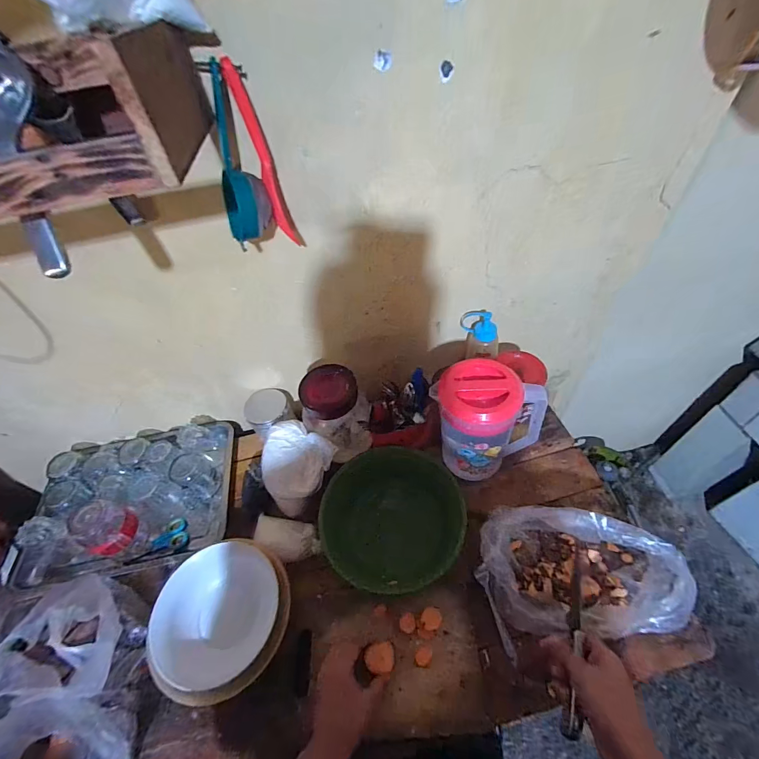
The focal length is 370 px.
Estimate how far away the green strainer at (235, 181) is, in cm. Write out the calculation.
Edge pixels: (214, 58), (256, 242)
True size ≈ 22.3 cm
Apparent size = √((256 − 214)² + (242 − 58)²) = 189 px
Distance = focal length × true size / apparent size = 370 × 22.3 / 189 = 43.7 cm
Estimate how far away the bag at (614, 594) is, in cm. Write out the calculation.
Edge pixels: (476, 579), (695, 579)
True size ≈ 32.8 cm
Apparent size = 695 − 476 = 219 px
Distance = focal length × true size / apparent size = 370 × 32.8 / 219 = 55.4 cm
